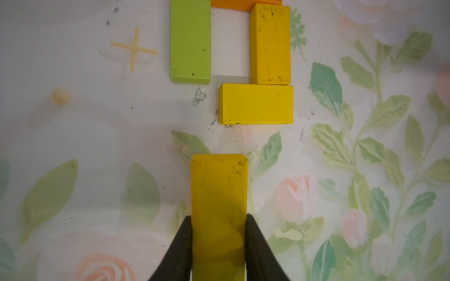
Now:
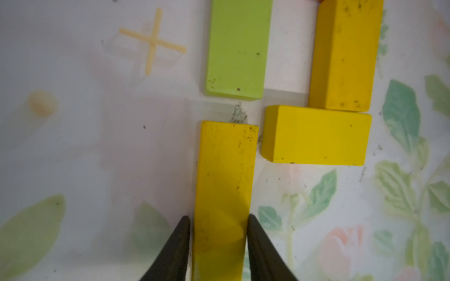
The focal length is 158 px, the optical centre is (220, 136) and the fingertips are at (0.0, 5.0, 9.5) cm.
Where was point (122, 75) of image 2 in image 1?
[114, 72]
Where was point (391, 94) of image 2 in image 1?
[315, 72]
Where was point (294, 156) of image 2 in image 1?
[238, 118]
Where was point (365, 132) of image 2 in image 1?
[290, 99]
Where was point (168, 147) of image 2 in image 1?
[150, 121]
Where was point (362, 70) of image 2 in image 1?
[281, 55]
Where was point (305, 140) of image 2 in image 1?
[245, 106]
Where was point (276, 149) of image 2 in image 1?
[224, 114]
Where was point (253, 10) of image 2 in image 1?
[198, 22]
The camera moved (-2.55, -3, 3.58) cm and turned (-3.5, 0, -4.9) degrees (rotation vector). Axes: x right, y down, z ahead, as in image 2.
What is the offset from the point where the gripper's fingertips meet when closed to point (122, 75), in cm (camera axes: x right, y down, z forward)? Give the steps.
Match in image 1: (114, 72)
Lens distortion: small, but non-square pixels can throw off triangulation
Estimated depth ≈ 8.3 cm
Right of the camera ≈ -5.1 cm
Down from the camera ≈ -3.0 cm
Offset = (right, down, depth) − fingertips = (-5.1, -3.0, 8.3) − (0.0, 5.0, 9.5) = (-5.1, -8.0, -1.2) cm
Is that point where the fingertips would close? no
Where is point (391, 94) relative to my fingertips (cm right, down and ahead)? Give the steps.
Match in image 1: (315, 72)
Lens distortion: small
Without the rotation = (315, 72) rotated by (3.5, 0, 4.9) degrees = (323, 69)
Shift in x = 323 − 391 = -68 px
Pixels from centre = 323 − 220 = 103 px
Depth = (focal length × move right − pixels from centre × move ahead) ÷ shift = (158 × (-2.55) − 103 × 3.58) ÷ (-68) = (-402.9 − 368.74) ÷ (-68) = -771.64 ÷ (-68) = 11.3 cm
Right of the camera ≈ 12.4 cm
Down from the camera ≈ -2.9 cm
Offset = (right, down, depth) − fingertips = (12.4, -2.9, 11.3) − (0.0, 5.0, 9.5) = (12.4, -7.9, 1.8) cm
Is that point where the fingertips would close? no
